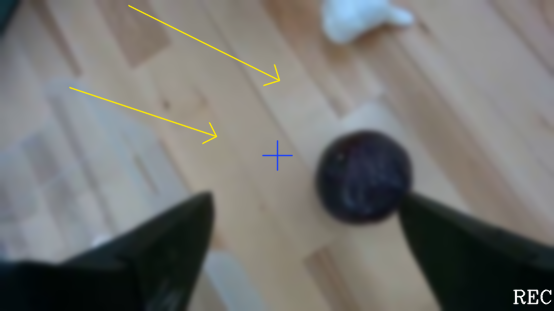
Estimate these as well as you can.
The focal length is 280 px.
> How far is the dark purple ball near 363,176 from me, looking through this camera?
The depth is 17.5 centimetres.
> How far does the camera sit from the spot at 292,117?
Roughly 24.0 centimetres.
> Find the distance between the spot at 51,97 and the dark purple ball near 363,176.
Somewhere around 30.0 centimetres.
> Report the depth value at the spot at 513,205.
21.2 centimetres from the camera.
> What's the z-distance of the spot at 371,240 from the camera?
About 22.2 centimetres.
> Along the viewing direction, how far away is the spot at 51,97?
The depth is 27.1 centimetres.
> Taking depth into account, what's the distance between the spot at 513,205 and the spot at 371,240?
That's roughly 11.0 centimetres.
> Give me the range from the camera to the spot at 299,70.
24.4 centimetres from the camera.
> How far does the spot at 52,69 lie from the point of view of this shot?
The depth is 27.5 centimetres.
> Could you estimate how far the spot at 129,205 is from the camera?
Roughly 24.9 centimetres.
